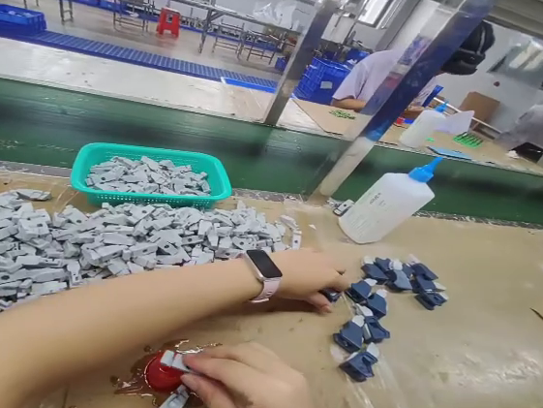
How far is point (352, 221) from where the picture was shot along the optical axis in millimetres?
529

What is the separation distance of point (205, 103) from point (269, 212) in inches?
22.14

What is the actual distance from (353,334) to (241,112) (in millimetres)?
793

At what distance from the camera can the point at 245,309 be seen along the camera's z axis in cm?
35.3

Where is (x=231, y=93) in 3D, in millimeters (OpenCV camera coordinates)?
(-144, -512, 1068)

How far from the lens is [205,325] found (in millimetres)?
321

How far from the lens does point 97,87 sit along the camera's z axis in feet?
2.448

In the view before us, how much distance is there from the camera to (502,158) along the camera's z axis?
151.2cm

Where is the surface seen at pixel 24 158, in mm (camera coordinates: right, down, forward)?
(-390, -95, 448)

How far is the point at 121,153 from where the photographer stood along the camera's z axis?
47.2 cm

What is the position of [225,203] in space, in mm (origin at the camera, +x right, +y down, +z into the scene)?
(-77, -1, 502)

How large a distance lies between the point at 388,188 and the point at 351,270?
0.555 feet

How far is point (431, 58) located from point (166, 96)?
670 millimetres

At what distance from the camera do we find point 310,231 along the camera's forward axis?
52.4cm

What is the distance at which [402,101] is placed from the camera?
436mm

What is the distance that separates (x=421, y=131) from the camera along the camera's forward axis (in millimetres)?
1142
